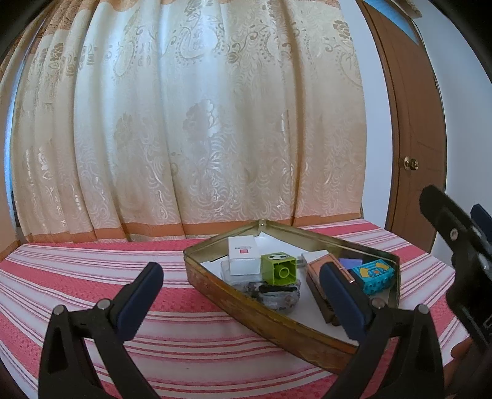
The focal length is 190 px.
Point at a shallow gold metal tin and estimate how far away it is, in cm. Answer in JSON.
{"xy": [330, 354], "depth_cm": 11.4}
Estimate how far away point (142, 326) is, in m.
0.18
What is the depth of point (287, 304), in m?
0.19
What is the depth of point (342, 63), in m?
0.33
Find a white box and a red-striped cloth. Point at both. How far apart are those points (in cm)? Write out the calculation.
White box: at (245, 259), depth ≈ 23.3 cm
Red-striped cloth: at (188, 348), depth ≈ 15.7 cm
Gap across the image ≈ 10.6 cm
Depth gap = 23.3 - 15.7 = 7.6 cm
Distance = √(gap across the image² + depth gap²) = √(10.6² + 7.6²) = 13.0 cm
